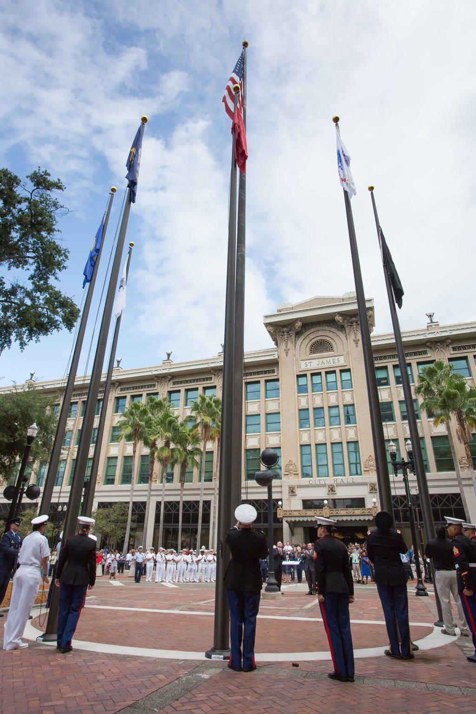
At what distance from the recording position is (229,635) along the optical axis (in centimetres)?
620

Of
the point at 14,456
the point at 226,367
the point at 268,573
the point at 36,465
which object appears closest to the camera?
the point at 226,367

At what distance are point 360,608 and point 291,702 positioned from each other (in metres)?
9.18

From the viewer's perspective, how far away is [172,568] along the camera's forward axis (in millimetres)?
26844

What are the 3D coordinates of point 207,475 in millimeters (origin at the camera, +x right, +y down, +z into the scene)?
(-3013, 11753, 42719)

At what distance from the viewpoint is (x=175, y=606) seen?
1320cm

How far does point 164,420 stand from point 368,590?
24.0 meters

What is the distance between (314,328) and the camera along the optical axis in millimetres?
44750

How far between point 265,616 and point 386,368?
111ft

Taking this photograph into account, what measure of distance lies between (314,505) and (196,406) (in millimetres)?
13649

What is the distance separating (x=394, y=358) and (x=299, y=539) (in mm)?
18771

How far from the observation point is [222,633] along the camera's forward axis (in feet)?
20.1

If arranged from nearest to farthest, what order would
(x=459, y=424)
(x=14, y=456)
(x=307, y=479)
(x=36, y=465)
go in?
(x=14, y=456), (x=459, y=424), (x=307, y=479), (x=36, y=465)

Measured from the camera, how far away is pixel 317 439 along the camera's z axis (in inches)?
1571

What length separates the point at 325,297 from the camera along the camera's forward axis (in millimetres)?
45250

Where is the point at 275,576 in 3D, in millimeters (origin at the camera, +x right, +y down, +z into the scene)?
(1674, 9686, 19078)

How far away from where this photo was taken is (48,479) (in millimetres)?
10164

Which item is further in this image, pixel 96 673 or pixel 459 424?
pixel 459 424

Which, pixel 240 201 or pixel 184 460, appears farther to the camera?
pixel 184 460

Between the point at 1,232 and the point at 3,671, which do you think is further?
the point at 1,232

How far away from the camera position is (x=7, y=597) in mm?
10164

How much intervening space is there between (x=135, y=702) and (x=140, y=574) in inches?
969

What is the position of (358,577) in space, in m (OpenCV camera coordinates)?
(6.94, 12.74, 24.94)
